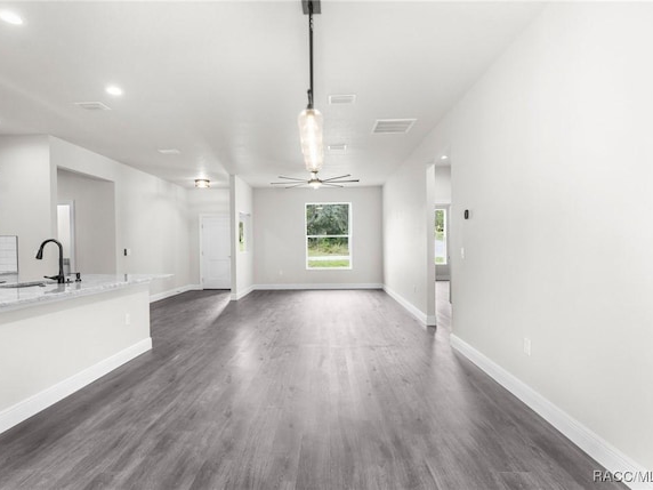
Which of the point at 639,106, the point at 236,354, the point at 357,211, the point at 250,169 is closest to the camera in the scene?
the point at 639,106

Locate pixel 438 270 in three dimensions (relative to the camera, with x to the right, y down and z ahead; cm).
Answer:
(313, 70, 1010)

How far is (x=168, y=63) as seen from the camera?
2933mm

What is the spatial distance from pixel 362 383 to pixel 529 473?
1421 millimetres

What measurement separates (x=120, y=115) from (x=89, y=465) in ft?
12.0

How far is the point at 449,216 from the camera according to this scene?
979 centimetres

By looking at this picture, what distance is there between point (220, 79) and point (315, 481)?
10.6 feet

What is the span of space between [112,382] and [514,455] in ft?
10.3

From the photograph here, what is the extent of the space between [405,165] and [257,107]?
3.49m

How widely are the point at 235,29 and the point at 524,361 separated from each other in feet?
10.6

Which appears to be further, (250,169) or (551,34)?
(250,169)

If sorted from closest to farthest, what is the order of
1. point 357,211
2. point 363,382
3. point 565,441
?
point 565,441, point 363,382, point 357,211

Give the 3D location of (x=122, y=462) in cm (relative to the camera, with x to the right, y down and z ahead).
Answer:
(-114, 121, 195)

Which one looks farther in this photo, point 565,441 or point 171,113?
point 171,113

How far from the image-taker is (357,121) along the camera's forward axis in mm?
4441

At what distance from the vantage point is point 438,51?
288 centimetres

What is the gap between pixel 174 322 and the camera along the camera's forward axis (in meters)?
5.50

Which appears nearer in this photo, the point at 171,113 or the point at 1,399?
the point at 1,399

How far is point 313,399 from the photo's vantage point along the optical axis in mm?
2775

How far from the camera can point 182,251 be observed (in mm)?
8984

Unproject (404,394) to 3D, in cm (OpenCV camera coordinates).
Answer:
(62, 120, 288)

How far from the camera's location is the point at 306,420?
7.97 feet

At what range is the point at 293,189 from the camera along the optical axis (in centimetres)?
946
